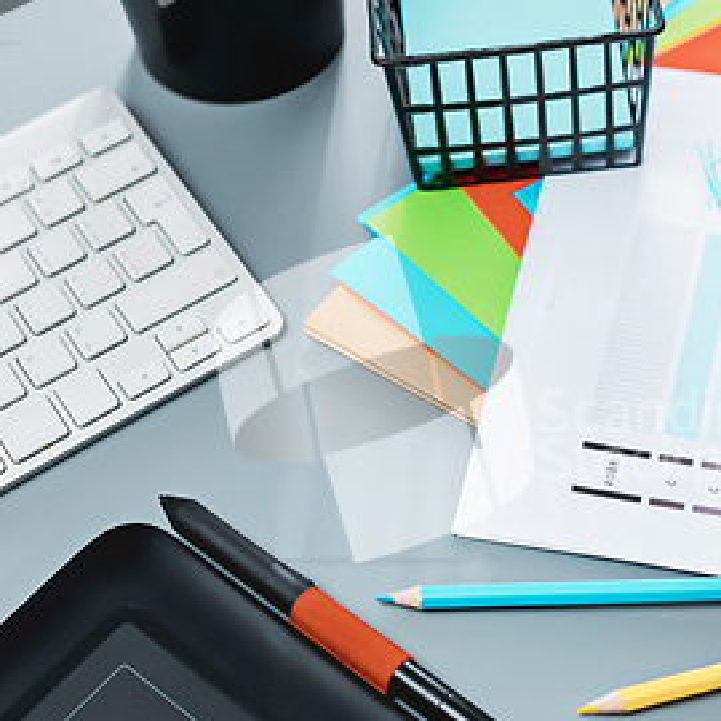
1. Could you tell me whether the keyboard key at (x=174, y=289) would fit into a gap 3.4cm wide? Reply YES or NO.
YES
